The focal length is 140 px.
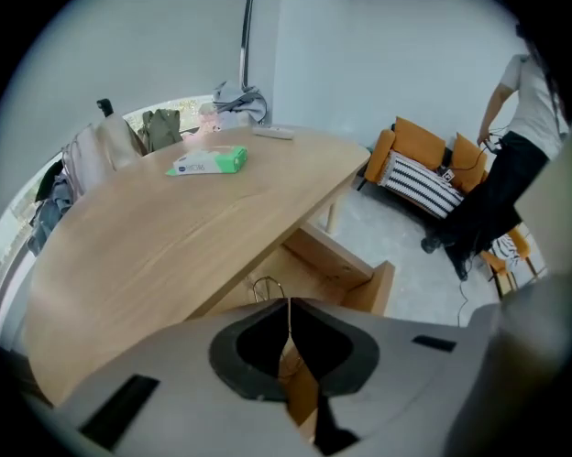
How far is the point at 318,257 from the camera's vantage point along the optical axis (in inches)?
7.83

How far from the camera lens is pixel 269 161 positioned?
0.22 metres

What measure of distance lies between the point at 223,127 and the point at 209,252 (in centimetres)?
77.0

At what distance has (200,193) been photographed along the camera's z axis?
149 millimetres

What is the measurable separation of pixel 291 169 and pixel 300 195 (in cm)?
7.1

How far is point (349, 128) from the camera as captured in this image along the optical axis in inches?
50.18

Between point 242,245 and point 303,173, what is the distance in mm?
149

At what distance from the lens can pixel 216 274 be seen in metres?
0.09

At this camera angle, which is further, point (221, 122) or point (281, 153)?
point (221, 122)

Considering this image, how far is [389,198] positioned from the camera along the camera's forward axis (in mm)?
1122

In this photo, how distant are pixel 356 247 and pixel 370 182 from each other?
3.105 feet

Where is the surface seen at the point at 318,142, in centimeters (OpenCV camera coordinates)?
(9.6, -25.6, 36.4)

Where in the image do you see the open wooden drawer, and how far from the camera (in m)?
(339, 257), 0.168 m

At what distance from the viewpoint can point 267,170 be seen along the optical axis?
7.76 inches

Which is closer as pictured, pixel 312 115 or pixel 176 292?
pixel 176 292

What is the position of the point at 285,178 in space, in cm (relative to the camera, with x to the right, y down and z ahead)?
(-0.1, -7.0, 18.5)

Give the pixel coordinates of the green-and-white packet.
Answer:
(208, 161)

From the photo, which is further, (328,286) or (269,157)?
(269,157)

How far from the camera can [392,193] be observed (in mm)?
1189
